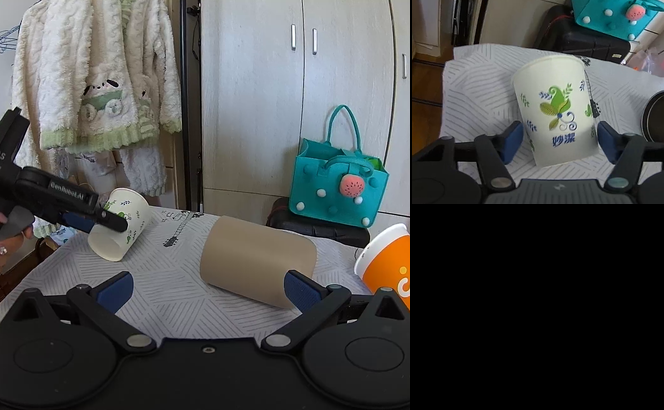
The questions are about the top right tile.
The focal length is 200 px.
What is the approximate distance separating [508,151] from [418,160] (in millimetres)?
52

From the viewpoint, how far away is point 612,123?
0.229 metres

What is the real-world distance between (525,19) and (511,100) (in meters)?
0.675

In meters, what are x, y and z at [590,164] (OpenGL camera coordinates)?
(0.050, -0.064, -0.188)

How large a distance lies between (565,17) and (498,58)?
1.736 feet

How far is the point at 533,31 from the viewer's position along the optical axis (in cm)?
84.4

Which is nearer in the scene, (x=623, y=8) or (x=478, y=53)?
(x=478, y=53)

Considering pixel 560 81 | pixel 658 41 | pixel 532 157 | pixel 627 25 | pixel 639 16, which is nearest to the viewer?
pixel 560 81

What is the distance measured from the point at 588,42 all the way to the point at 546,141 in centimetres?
60.3

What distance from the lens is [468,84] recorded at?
7.40 inches

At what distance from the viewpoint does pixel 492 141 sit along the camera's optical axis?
10.8 centimetres

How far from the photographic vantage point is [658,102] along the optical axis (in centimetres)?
23.5

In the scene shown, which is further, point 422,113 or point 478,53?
point 422,113

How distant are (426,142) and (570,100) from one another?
80.0cm

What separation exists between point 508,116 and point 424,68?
3.036ft

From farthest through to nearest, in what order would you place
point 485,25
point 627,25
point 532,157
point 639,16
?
point 485,25, point 627,25, point 639,16, point 532,157

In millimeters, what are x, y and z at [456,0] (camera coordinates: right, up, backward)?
(-432, 501, -862)

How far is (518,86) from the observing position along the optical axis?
161mm

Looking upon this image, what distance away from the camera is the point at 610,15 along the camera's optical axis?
1.949 ft

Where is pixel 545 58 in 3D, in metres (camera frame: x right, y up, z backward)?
(0.006, 0.033, -0.149)

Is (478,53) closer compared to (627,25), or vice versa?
(478,53)

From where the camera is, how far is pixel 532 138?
15.0 cm

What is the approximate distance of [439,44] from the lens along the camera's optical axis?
35.78 inches
